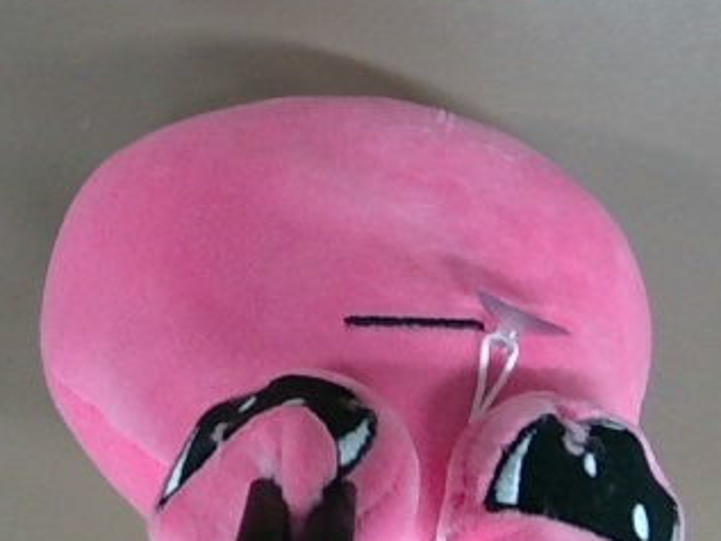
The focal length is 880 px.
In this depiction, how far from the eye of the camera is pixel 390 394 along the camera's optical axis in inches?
7.68

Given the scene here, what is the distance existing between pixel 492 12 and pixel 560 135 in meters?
0.058

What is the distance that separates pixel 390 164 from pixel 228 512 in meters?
0.107

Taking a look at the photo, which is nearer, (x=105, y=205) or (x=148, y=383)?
(x=148, y=383)

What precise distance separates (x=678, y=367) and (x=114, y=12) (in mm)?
287

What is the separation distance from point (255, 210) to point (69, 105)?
0.182m

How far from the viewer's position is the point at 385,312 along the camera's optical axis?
0.675 ft

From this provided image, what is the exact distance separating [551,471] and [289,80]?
0.745 feet

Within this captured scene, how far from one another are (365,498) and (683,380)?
10.89 inches

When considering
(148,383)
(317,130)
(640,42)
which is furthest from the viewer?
(640,42)

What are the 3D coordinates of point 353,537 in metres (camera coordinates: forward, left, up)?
(0.144, 0.001, -0.042)

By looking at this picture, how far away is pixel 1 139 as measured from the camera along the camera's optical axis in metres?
0.377

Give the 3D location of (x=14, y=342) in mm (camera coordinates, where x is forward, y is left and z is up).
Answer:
(415, 162, -33)

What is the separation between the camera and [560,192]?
242 millimetres

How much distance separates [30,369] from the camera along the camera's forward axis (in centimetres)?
42.1

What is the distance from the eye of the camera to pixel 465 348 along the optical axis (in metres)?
0.202

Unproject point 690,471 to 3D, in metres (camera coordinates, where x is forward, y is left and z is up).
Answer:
(0.416, -0.153, -0.093)

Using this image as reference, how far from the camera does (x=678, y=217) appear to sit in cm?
36.9

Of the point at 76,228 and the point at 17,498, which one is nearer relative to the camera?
the point at 76,228

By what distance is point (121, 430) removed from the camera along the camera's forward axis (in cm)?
21.6

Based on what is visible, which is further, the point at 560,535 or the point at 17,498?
the point at 17,498

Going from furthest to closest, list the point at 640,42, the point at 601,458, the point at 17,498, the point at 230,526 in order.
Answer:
the point at 17,498
the point at 640,42
the point at 601,458
the point at 230,526

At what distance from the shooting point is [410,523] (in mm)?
169
